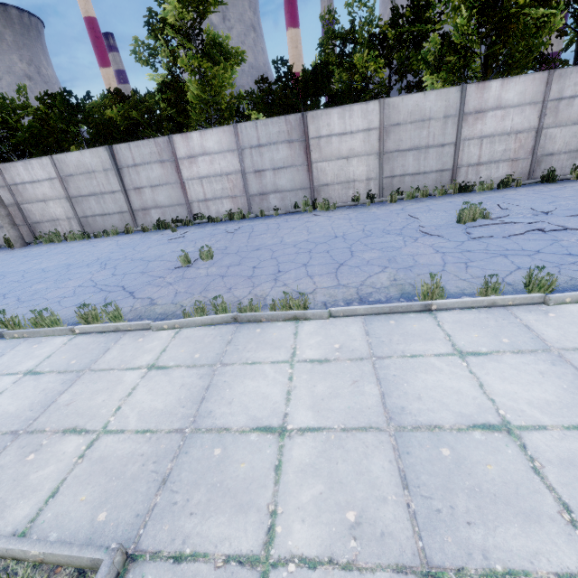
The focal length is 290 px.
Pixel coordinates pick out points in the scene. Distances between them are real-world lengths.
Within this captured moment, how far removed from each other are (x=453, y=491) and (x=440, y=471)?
0.50 ft

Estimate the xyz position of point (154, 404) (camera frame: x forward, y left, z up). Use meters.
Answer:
(3.36, 1.56, -1.34)

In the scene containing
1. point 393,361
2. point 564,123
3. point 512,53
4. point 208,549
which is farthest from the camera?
point 512,53

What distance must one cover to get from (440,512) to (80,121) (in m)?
20.9

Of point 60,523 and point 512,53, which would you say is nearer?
point 60,523

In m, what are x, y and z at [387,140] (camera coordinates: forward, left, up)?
(11.47, -3.92, 5.90)

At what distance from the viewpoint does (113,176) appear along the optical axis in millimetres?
13234

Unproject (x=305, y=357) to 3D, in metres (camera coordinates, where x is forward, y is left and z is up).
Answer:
(3.75, -0.22, -0.89)

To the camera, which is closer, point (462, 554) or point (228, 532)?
point (462, 554)

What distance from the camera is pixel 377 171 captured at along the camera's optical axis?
12.0 m

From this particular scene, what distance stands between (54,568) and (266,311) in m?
3.60

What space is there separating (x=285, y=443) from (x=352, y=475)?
2.11ft

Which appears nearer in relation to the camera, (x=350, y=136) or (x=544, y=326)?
(x=544, y=326)

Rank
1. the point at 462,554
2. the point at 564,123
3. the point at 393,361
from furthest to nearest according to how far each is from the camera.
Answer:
1. the point at 564,123
2. the point at 393,361
3. the point at 462,554

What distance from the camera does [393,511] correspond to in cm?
208

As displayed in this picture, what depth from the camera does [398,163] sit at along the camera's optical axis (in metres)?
11.8

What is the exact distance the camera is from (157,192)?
13445 millimetres

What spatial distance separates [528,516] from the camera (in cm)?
195

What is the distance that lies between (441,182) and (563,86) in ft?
16.2

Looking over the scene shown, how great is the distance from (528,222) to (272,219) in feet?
27.5

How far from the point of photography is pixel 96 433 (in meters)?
3.10

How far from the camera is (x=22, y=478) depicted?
8.95ft

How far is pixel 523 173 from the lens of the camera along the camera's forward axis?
11.6 m
